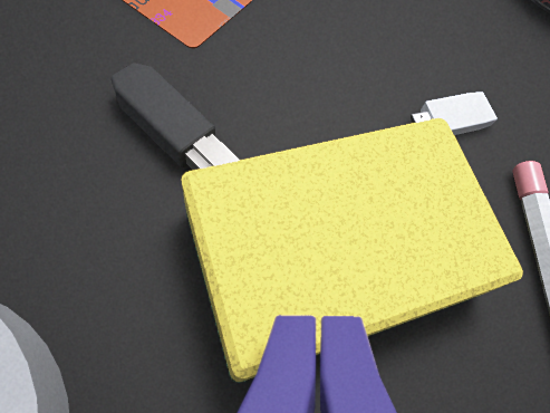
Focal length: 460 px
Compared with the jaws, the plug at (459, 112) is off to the right.
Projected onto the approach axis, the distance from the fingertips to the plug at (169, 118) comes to 2.5 in.
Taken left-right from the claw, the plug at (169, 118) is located 1.9 in to the left.
